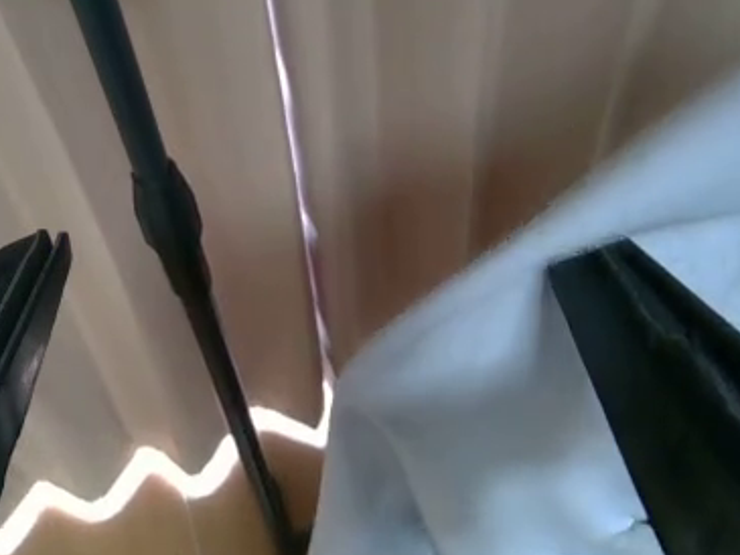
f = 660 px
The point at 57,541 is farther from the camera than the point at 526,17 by 0.37 m.
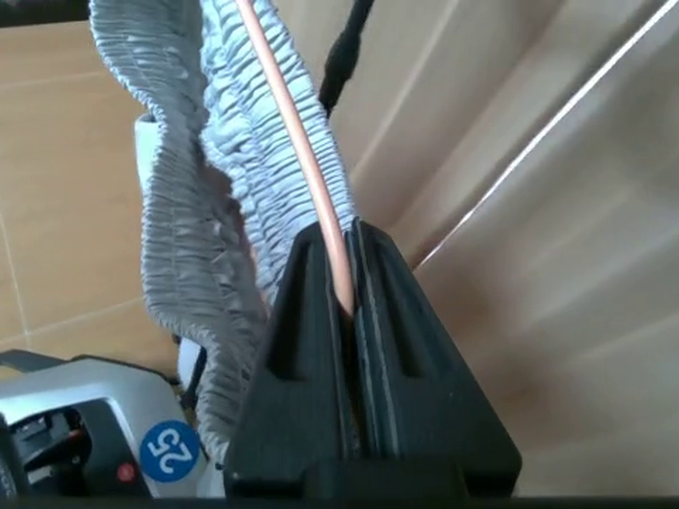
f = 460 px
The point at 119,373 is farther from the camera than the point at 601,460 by 0.20 m.
